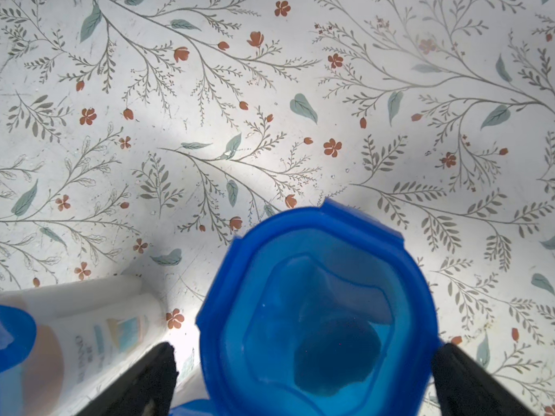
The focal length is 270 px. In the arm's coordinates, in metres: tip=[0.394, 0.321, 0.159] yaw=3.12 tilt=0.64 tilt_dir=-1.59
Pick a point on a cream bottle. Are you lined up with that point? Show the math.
Cream bottle: pixel (90, 340)
Going straight down, the gripper lands at: (310, 296)
Gap right in the image ~ -0.127 m
Gap up in the image ~ -0.013 m
Image right, in the arm's axes = (cos(yaw), sin(yaw)) = (cos(3.12), sin(3.12)) = (-1.000, 0.022)
Image up, in the arm's axes = (-sin(yaw), cos(yaw)) = (-0.022, -1.000)
Move = gap right * image right + gap up * image up = -0.127 * (-1.000, 0.022) + (-0.013) * (-0.022, -1.000) = (0.127, 0.010) m
Goal = tip + move = (0.394, 0.321) + (0.127, 0.010) = (0.521, 0.331) m
Length of the move = sqrt(0.127**2 + 0.010**2) = 0.127 m
Lined up (within 0.02 m)? 0.127 >= 0.02, so no
